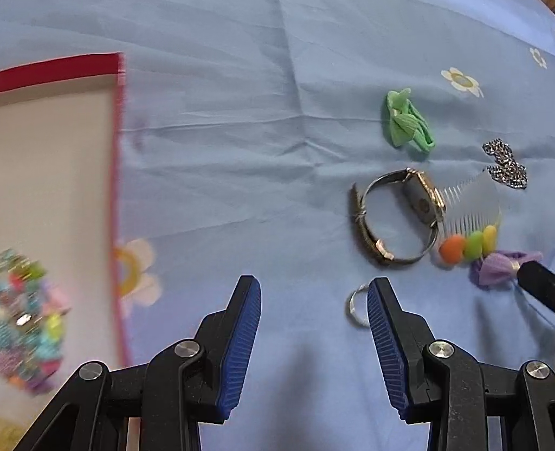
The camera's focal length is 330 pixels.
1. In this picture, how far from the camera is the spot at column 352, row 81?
approximately 239 mm
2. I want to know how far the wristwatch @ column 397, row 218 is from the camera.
approximately 204 mm
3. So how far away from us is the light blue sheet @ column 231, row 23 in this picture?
approximately 236 mm
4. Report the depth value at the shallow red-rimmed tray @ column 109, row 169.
approximately 173 mm
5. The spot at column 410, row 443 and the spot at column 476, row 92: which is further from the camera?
the spot at column 476, row 92
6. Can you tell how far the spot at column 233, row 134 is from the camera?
approximately 199 mm
